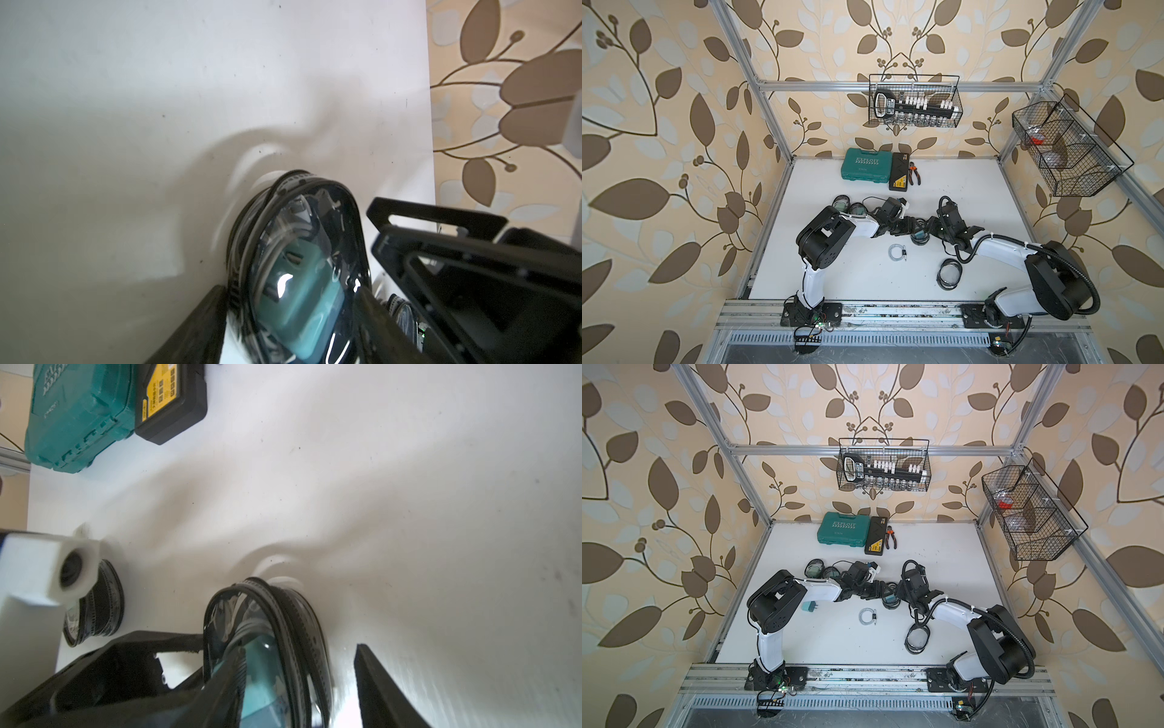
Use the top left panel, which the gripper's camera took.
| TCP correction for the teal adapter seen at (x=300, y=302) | 0.4 centimeters right / 0.6 centimeters down. |
